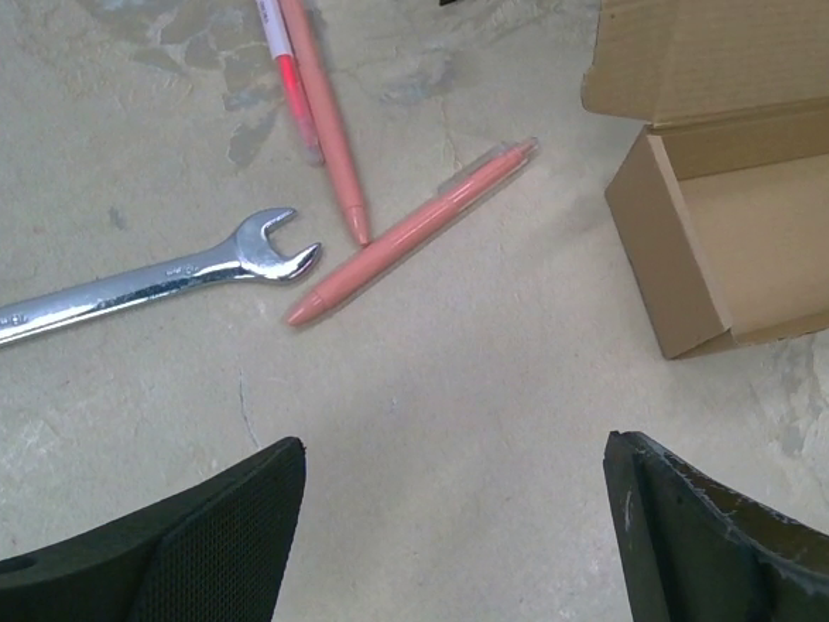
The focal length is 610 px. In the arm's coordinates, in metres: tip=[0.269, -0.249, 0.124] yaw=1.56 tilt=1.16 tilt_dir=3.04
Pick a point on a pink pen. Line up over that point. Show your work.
Pink pen: pixel (506, 159)
Spot straight below the gripper: (421, 482)
Error right in the picture ≈ 0.033 m
Error up in the picture ≈ 0.150 m
Picture right, in the arm's axes = (cos(yaw), sin(yaw)) = (cos(1.56), sin(1.56)) = (0.011, 1.000)
Picture up, in the arm's axes = (-sin(yaw), cos(yaw)) = (-1.000, 0.011)
Move = error right × picture right + error up × picture up = 0.033 × (0.011, 1.000) + 0.150 × (-1.000, 0.011) = (-0.150, 0.035) m
Target = tip + move = (0.269, -0.249) + (-0.150, 0.035) = (0.119, -0.214) m
Length of the move = √((-0.150)² + 0.035²) = 0.154 m
Lined up already (within 0.02 m)? 0.154 ≥ 0.02, so no
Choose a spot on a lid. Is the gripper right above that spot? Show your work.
Lid: pixel (696, 57)
Spot straight below the gripper: (421, 482)
Error right in the picture ≈ 0.097 m
Error up in the picture ≈ 0.162 m
Picture right, in the arm's axes = (cos(yaw), sin(yaw)) = (cos(1.56), sin(1.56)) = (0.011, 1.000)
Picture up, in the arm's axes = (-sin(yaw), cos(yaw)) = (-1.000, 0.011)
Move = error right × picture right + error up × picture up = 0.097 × (0.011, 1.000) + 0.162 × (-1.000, 0.011) = (-0.161, 0.099) m
Target = tip + move = (0.269, -0.249) + (-0.161, 0.099) = (0.108, -0.150) m
Length of the move = √((-0.161)² + 0.099²) = 0.189 m
Lined up (within 0.02 m)? 0.189 ≥ 0.02, so no
